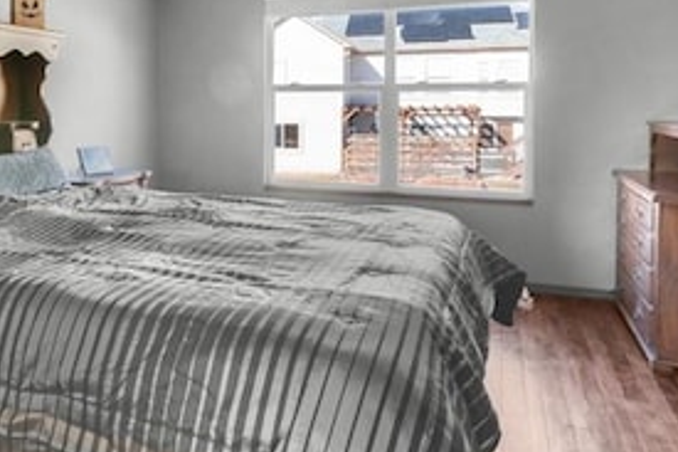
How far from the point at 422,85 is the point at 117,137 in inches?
92.2

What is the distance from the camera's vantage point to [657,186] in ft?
14.5

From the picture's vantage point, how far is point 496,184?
5513mm

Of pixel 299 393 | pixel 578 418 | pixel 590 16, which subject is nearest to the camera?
pixel 299 393

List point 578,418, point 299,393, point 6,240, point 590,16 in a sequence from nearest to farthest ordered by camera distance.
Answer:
point 299,393
point 6,240
point 578,418
point 590,16

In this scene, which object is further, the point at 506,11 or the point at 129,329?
the point at 506,11

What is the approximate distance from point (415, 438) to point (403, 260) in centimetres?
83

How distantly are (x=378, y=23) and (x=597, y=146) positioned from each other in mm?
1707

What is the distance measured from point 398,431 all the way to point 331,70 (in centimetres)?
445

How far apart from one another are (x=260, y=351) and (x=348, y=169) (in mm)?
4238

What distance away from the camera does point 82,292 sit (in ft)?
5.83

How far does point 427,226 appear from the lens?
293 centimetres

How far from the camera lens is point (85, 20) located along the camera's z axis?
4.68 m

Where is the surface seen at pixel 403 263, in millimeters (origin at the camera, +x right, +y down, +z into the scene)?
(171, 98, 2262)

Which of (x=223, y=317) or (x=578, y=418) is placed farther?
(x=578, y=418)

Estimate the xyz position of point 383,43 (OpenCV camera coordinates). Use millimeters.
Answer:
(322, -1398, 5497)

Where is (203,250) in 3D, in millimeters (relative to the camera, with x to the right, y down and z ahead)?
(-454, 81, 2365)

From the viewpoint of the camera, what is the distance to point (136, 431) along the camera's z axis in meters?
1.63

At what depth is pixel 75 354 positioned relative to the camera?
168 centimetres

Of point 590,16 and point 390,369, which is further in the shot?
point 590,16

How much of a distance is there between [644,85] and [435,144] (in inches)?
53.8

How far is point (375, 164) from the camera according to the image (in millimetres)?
5677

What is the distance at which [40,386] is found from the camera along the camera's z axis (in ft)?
5.58
